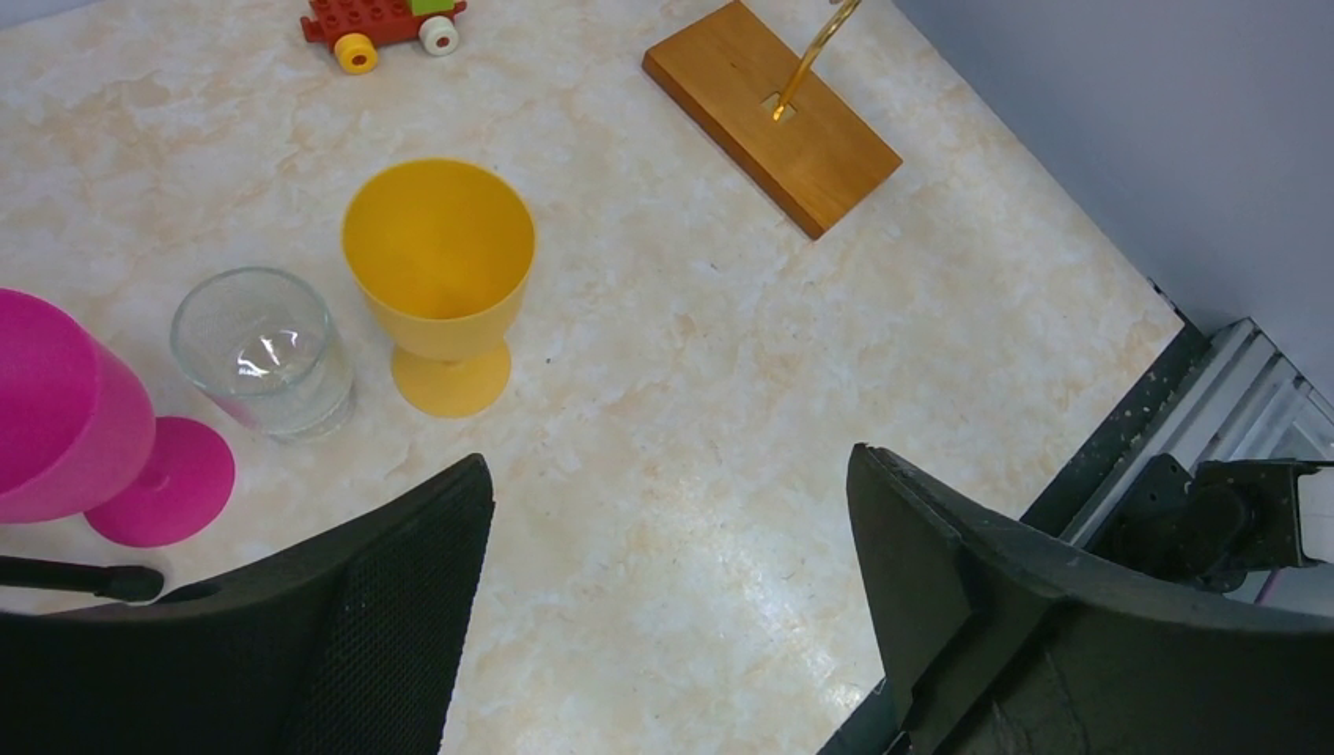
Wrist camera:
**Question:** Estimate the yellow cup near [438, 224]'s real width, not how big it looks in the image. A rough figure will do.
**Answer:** 3 in

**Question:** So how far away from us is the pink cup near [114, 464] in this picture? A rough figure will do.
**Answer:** 11 in

